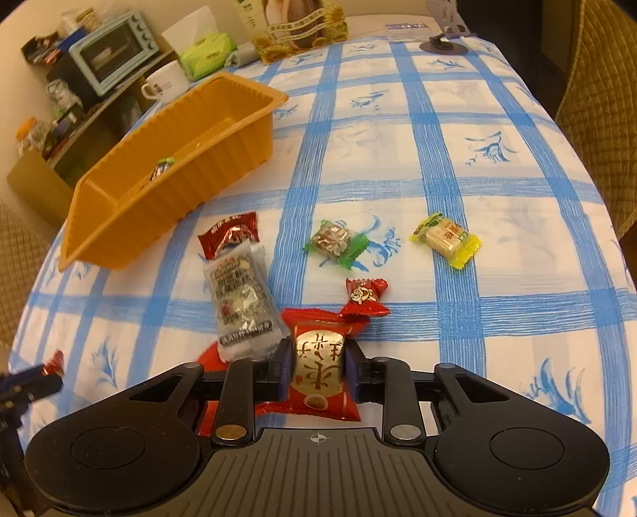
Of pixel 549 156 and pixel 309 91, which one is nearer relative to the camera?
pixel 549 156

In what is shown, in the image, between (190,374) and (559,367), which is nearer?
(190,374)

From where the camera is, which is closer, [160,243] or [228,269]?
[228,269]

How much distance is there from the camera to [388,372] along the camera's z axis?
3.37 inches

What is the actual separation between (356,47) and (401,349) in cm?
53.4

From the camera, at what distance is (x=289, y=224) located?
237 mm

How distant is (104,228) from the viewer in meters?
0.206

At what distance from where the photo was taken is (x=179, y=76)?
1.635 ft

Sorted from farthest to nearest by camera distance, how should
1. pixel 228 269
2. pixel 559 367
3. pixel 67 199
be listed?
pixel 67 199
pixel 228 269
pixel 559 367

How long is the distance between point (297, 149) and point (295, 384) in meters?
0.243

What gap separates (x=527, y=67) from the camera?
59.8cm

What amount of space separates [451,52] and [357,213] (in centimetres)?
39.4

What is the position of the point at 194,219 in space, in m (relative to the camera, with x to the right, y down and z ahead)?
(-0.122, -0.055, 0.274)

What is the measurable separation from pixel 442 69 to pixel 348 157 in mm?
243

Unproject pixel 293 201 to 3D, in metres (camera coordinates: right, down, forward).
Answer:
(-0.021, -0.063, 0.250)

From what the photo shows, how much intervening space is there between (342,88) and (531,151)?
0.828 ft

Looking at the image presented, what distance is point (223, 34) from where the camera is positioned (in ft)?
1.703

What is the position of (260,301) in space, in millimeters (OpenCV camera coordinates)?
(-36, 17, 183)

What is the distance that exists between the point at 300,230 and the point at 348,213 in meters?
0.040

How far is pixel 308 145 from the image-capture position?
28.7 centimetres

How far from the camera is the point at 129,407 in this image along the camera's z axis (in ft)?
0.190

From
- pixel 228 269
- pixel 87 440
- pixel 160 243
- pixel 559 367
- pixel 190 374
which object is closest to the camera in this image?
pixel 87 440

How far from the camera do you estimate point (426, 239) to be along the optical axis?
19.1 centimetres
